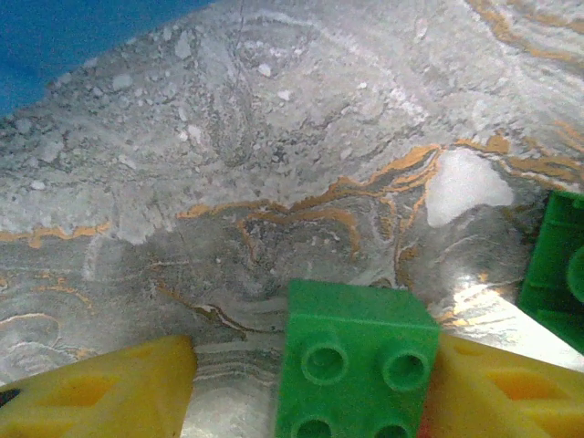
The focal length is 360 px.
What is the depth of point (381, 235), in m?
0.088
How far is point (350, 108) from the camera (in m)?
0.081
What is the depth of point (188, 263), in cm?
8.8
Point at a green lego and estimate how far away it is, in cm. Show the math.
Position in the image: (360, 365)
Edges: (282, 358), (430, 373)
Size in the image = √((430 − 282)² + (373 − 358)²) = 149 px
True size ≈ 3.0 cm
Distance from the camera = focal length × true size ÷ size in the image = 360 × 3.0 ÷ 149 = 7.2 cm
